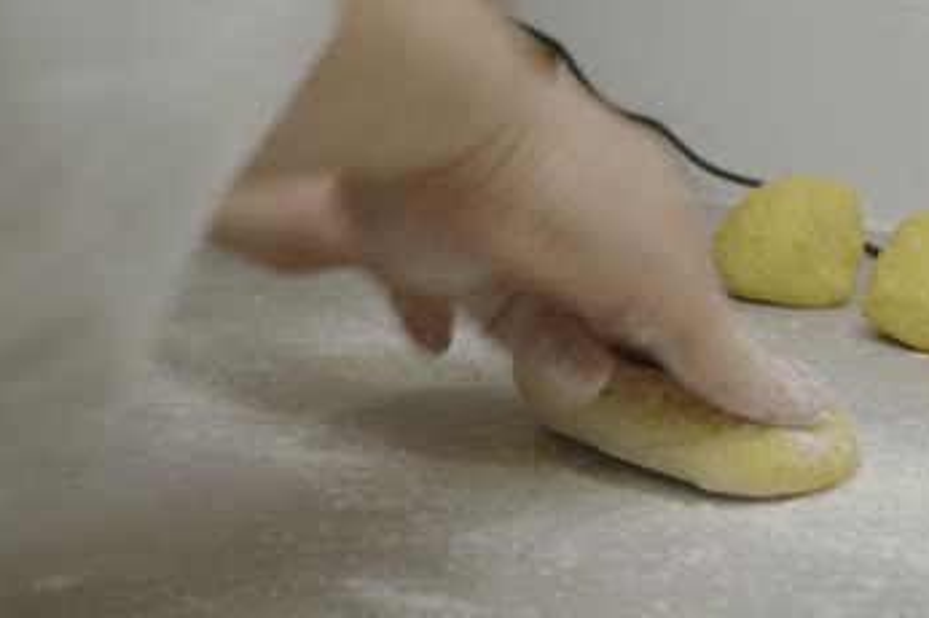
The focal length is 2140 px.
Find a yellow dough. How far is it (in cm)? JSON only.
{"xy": [699, 436], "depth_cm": 87.1}
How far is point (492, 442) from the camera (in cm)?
93.7
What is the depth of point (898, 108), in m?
1.29
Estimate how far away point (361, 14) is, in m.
0.61
